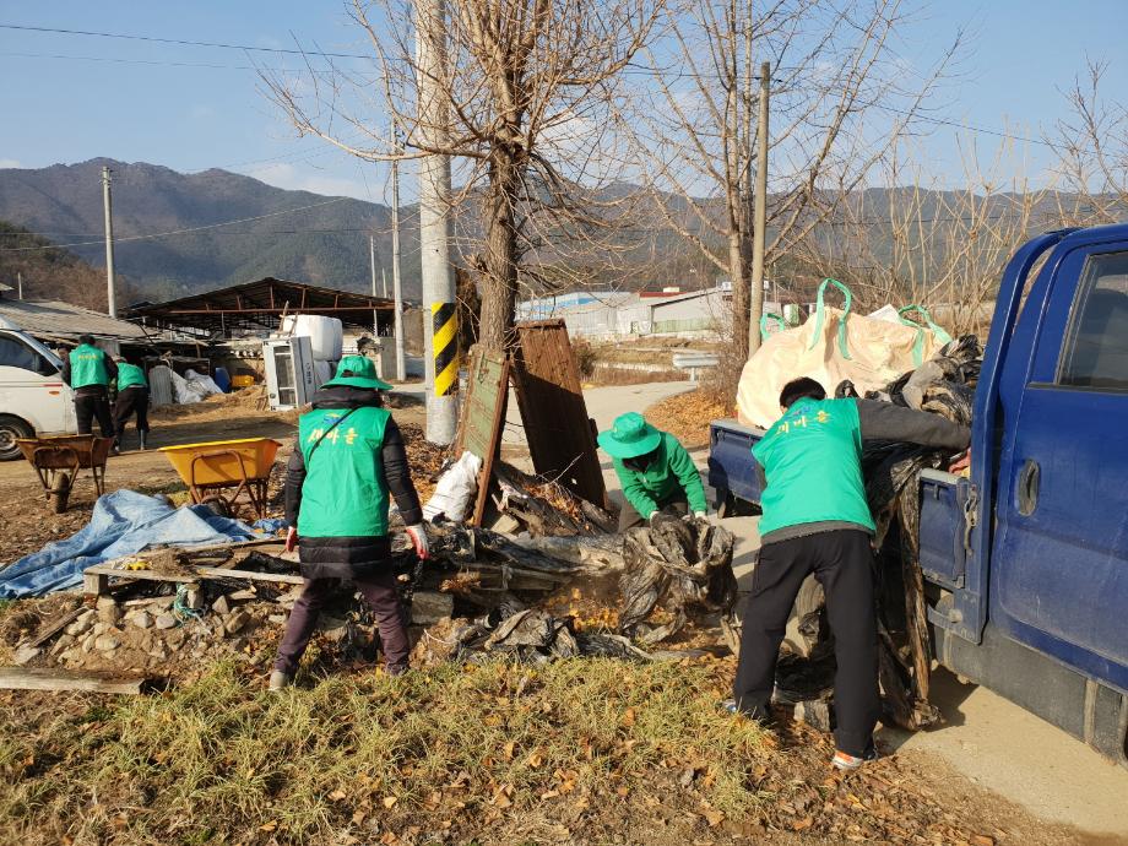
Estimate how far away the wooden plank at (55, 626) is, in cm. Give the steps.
Endpoints: (31, 647), (86, 606)
Actual size ≈ 38.8 cm
Size in pixels = sqrt((86 - 31)^2 + (647 - 606)^2) = 69 px
Focal length ≈ 800 px
Distance = focal length * actual size / size in pixels = 800 * 38.8 / 69 = 449.9 cm
